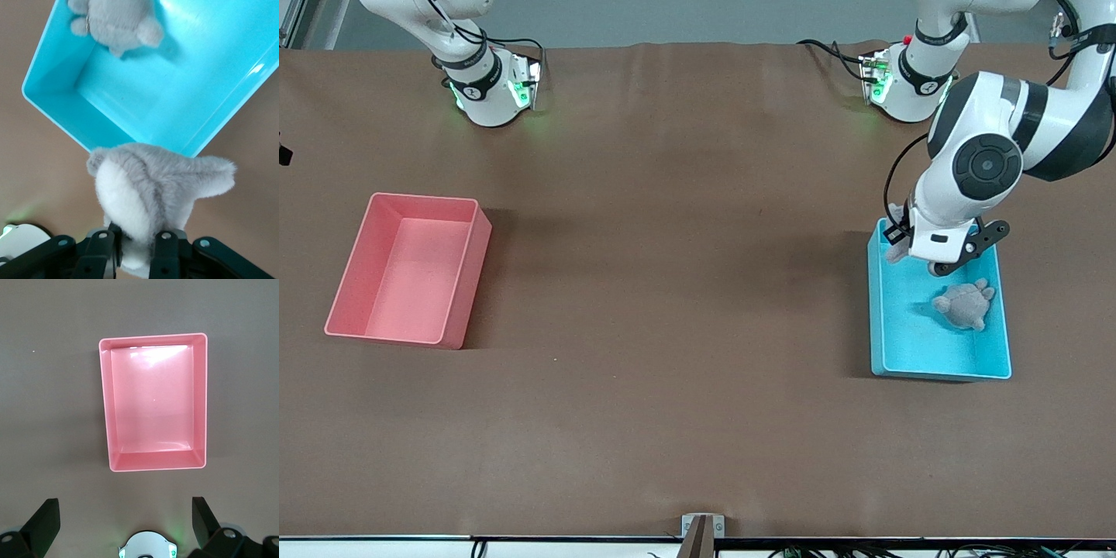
Input: which is deeper point 217,104 or the grey-and-white plush toy seen at 152,192
Reply in plain English.
Output: From the camera's viewpoint, the farther of point 217,104 and the grey-and-white plush toy seen at 152,192 is point 217,104.
Input: Point 124,223 — depth, in cm? Reply in plain English.
Output: The distance between the lens and point 124,223 is 12.4 cm.
Input: Which is nearest the camera out of point 160,138 and point 20,214? Reply in plain English.
Output: Of the two, point 160,138 and point 20,214, the one nearest the camera is point 160,138.
Input: please estimate depth for point 243,173
[cm] Reply in plain English.
Output: The depth of point 243,173 is 34.4 cm.
Input: Where along the depth axis is point 77,136, counting from the camera, in cm? Reply in plain English.
Output: The depth of point 77,136 is 32.1 cm.
Input: Between the grey-and-white plush toy seen at 152,192 and point 160,138, what's the distance, in cm? Reply in plain English.
Output: The grey-and-white plush toy seen at 152,192 and point 160,138 are 25.5 cm apart.
Input: Please determine how far apart point 20,214 and point 75,89 are. [cm] Reply in plain English.
Output: The actual distance between point 20,214 and point 75,89 is close to 35.8 cm.
Input: Where along the depth axis is point 75,89, counting from the camera, in cm? Reply in plain English.
Output: In this image, the depth of point 75,89 is roughly 40.7 cm.
